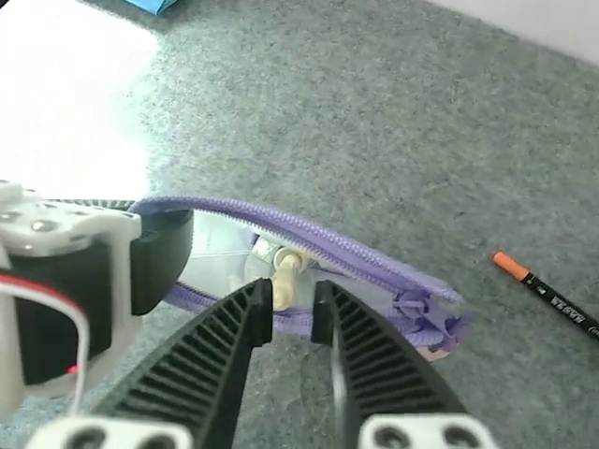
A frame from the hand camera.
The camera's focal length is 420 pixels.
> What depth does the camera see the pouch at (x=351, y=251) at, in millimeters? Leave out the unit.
143
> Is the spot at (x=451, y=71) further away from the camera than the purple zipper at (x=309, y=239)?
yep
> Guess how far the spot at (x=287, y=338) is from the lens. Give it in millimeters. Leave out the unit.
329
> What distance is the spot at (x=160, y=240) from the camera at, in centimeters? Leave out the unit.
13.2
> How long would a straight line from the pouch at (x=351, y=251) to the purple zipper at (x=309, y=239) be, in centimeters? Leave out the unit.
1.5
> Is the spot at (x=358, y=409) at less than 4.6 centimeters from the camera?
nope
